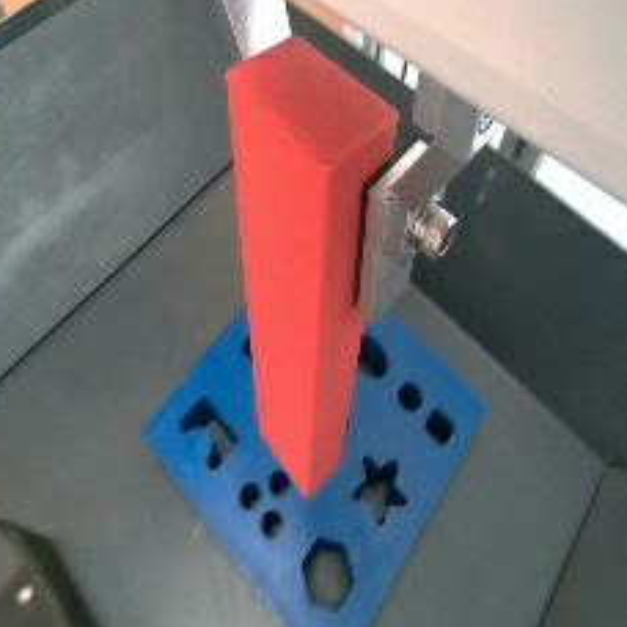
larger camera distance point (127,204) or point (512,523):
point (127,204)
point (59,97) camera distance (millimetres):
477
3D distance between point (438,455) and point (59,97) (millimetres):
493
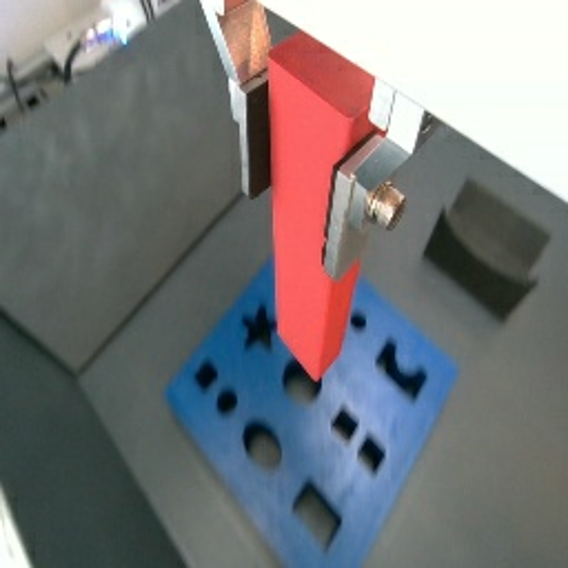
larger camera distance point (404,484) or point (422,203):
point (422,203)
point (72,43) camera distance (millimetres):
707
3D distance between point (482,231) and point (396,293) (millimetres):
148
